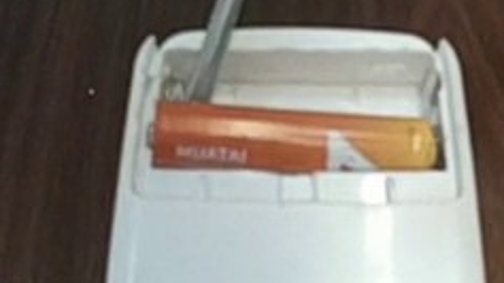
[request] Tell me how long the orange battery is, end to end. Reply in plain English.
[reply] About 1.7 inches.
